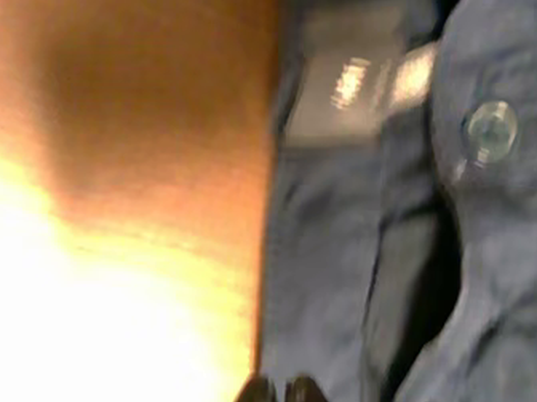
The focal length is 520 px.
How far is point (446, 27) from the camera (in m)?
0.179
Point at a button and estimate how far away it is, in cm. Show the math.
Pixel: (489, 128)
Edge pixels: (485, 102), (498, 159)
Size in pixels = √((498 − 485)² + (159 − 102)²) = 58 px
Real size ≈ 2.2 cm
Depth = focal length × real size ÷ size in pixels = 520 × 2.2 ÷ 58 = 19.7 cm
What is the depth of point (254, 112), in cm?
15.4
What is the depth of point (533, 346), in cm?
21.1
